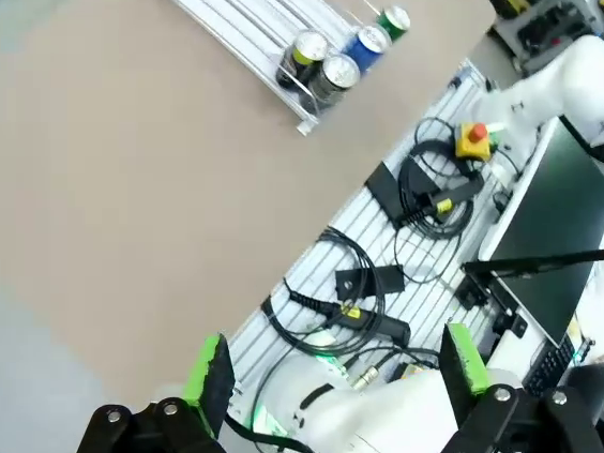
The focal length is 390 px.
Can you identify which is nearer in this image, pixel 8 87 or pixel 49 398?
pixel 8 87

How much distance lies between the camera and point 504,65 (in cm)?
207.3

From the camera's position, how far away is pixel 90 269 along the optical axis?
1.608 feet

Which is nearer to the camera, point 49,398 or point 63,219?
point 63,219

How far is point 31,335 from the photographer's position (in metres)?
1.09

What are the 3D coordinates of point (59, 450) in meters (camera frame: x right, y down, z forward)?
(-0.903, 0.826, 1.062)

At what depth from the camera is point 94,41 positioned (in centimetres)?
51.4

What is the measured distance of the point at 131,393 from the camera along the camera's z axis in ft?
1.59

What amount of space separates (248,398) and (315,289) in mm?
246

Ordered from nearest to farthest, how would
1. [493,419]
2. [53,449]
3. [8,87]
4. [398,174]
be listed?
[493,419] → [8,87] → [398,174] → [53,449]

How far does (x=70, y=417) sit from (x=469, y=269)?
1359mm

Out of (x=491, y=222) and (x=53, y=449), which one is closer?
(x=491, y=222)

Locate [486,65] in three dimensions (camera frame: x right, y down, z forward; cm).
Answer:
(110.7, -96.9, 201.3)

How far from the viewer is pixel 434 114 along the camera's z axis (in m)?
0.89

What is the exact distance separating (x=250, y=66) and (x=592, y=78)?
0.65 m

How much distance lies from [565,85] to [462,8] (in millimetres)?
326

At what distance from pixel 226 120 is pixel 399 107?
0.32 m

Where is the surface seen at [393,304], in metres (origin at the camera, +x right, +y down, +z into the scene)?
(0.194, 0.165, 0.795)

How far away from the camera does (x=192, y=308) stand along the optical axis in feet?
1.74

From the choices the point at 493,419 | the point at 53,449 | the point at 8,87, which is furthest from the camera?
the point at 53,449

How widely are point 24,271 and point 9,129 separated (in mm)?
220

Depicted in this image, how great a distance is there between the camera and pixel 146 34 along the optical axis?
543mm

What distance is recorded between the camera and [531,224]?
2.852 feet
